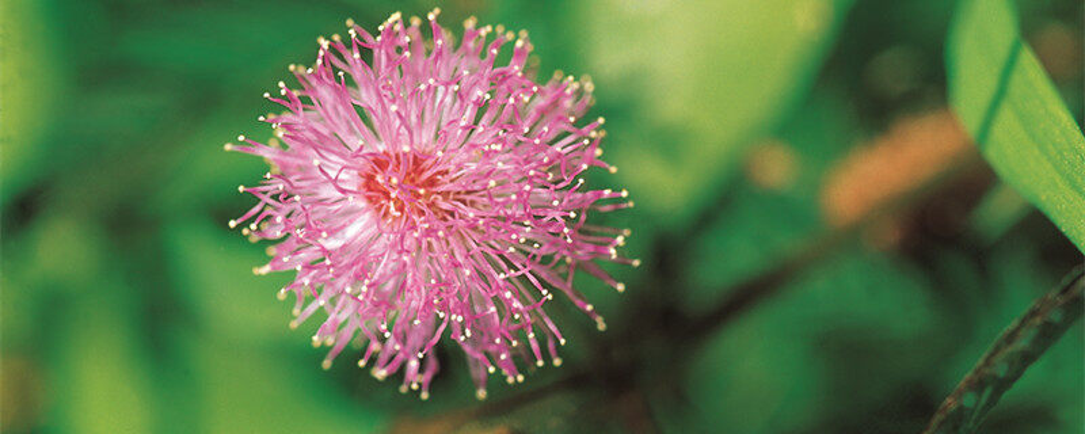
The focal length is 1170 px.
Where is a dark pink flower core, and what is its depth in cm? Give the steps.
Position in the image: (430, 198)
Edges: (292, 68), (601, 328)
Apparent size = √((601 - 292)² + (328 - 68)²) = 404 px
Real size ≈ 2.1 cm
Depth = focal length × real size / apparent size = 1170 × 2.1 / 404 = 6.1 cm
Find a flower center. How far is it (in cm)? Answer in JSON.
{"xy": [406, 186], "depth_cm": 6.0}
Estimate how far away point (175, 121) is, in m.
0.074
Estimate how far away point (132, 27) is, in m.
0.075
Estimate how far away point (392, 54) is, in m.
0.061
